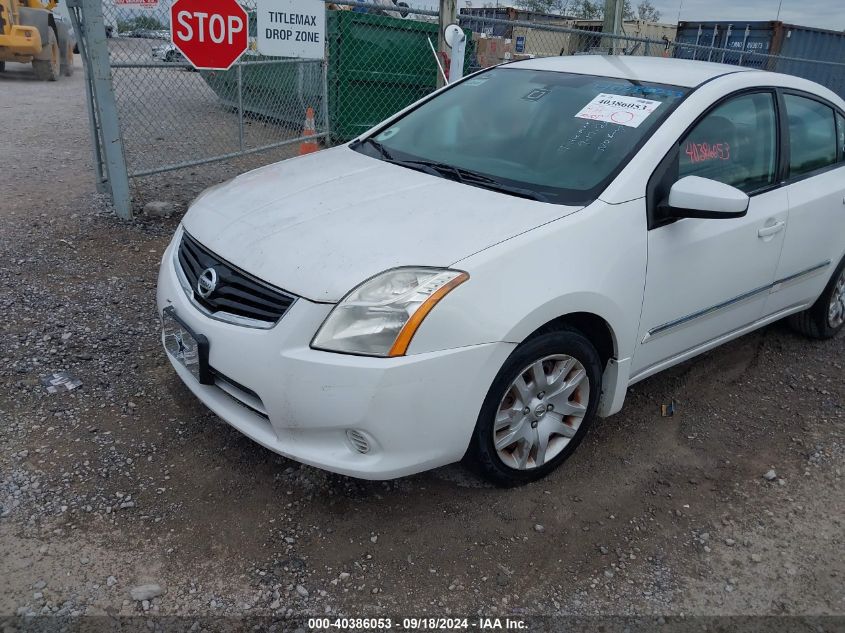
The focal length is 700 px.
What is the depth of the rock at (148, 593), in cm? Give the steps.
Edges: (130, 594), (163, 589)
True span ≈ 11.0 cm
Apparent span = √((163 - 130)² + (594 - 589)²) = 33 px
Distance from the camera = focal length × true span / apparent span = 700 × 11.0 / 33 = 233.3 cm
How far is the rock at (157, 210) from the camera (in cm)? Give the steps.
Edges: (142, 209), (176, 209)
True span ≈ 28.2 cm
Apparent span = 176 - 142 = 34 px
Distance from the camera = focal length × true span / apparent span = 700 × 28.2 / 34 = 580.6 cm
